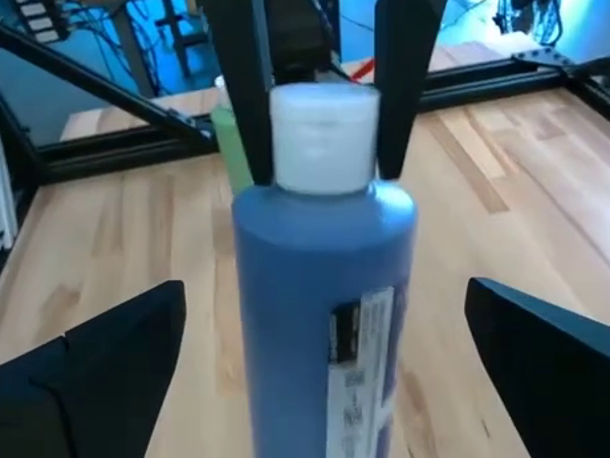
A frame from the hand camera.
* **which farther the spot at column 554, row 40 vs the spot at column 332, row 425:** The spot at column 554, row 40.
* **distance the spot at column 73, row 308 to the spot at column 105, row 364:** 396 mm.
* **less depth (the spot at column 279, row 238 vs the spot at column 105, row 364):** The spot at column 105, row 364.
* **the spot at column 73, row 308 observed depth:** 412 mm.
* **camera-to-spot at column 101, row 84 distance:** 486 mm.
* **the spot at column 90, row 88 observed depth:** 485 mm.
